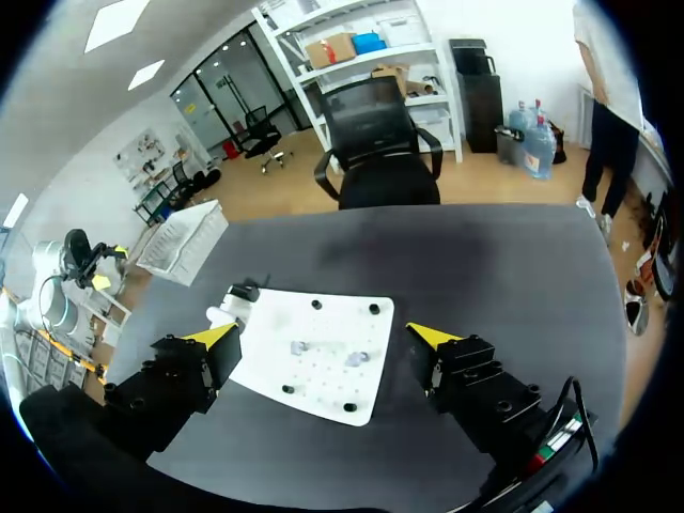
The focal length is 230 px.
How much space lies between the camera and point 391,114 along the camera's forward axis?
992 mm

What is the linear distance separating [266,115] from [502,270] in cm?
311.7

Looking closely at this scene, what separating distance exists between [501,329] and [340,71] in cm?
217.7

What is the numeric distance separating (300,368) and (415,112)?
198.5 centimetres

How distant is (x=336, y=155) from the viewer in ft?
3.902

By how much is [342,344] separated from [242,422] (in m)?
0.184

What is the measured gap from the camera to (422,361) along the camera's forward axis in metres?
0.086

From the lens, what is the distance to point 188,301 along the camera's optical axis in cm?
43.9

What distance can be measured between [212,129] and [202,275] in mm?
4419

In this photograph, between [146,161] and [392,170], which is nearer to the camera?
[392,170]

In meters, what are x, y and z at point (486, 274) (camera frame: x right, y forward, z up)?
(0.202, 0.239, -0.032)

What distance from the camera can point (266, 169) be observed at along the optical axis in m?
2.929

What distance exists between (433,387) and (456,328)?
7.04 inches

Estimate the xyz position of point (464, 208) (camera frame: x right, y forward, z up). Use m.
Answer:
(0.221, 0.320, 0.066)

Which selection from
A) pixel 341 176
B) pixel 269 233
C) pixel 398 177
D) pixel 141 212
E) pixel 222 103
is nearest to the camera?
pixel 269 233

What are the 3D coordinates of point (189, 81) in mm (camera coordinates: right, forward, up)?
(-2583, 2704, 3099)

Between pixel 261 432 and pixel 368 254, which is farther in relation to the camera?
pixel 368 254

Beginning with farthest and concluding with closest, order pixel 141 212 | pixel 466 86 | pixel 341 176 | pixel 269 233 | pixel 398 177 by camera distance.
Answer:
pixel 141 212 → pixel 341 176 → pixel 466 86 → pixel 398 177 → pixel 269 233

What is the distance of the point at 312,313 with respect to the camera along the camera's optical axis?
30.1 cm

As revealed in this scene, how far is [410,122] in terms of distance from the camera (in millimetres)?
1014

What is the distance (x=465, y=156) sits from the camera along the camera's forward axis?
156.6cm

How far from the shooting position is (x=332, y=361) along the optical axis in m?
0.245

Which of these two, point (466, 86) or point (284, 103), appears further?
point (284, 103)
